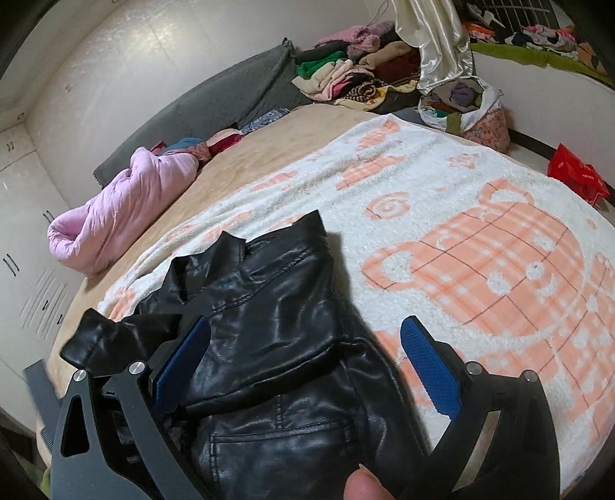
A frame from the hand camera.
Q1. Along the viewing direction, how far away is pixel (167, 145) in centimetres? Digits only.
A1. 159.7

Q2. Of pixel (440, 247) and pixel (117, 183), which sits deeper in the scene?
A2. pixel (117, 183)

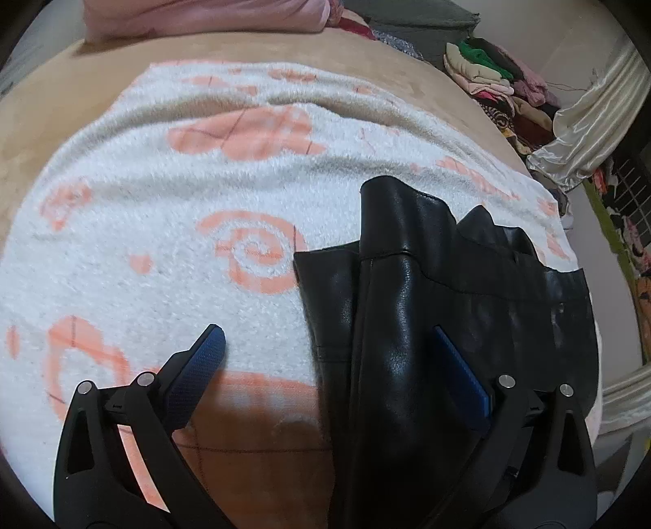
Q3. Along the viewing direction, how far away is pixel (411, 173) in centimetres? Digits only.
A3. 25.8

Q4. Of pixel (530, 245) and pixel (198, 224), which sits deeper in the scene?
A4. pixel (530, 245)

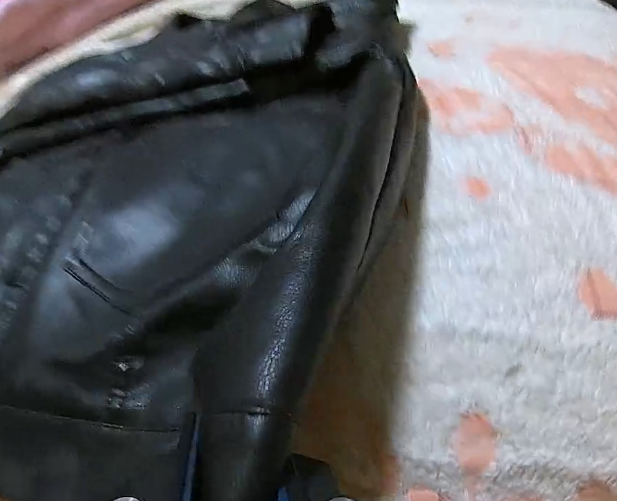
Q5. Along the viewing direction, how far away is pixel (447, 183) in centimetres? Digits only.
A5. 19.8

Q6. Of pixel (159, 217) and pixel (210, 432), which sits deeper in the scene?
A6. pixel (159, 217)

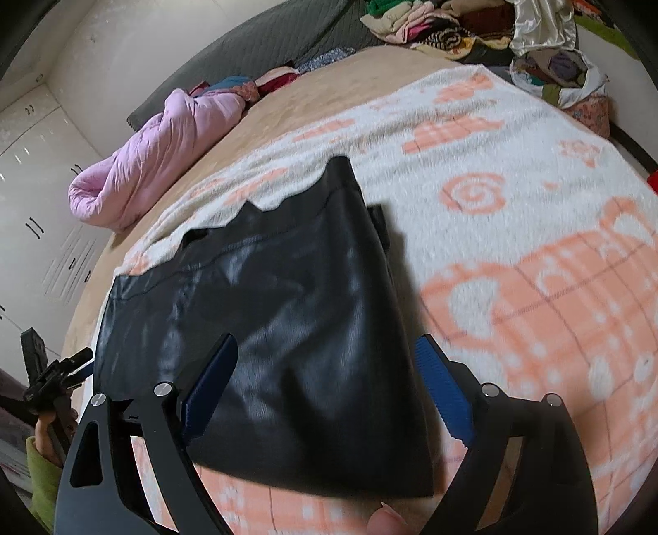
Q7. Along the viewing direction, how far away is pixel (218, 445) in centimetres? Digits only.
A7. 12.9

Q8. Of pixel (220, 198) and pixel (142, 202), which sits deeper in the scene?
A8. pixel (142, 202)

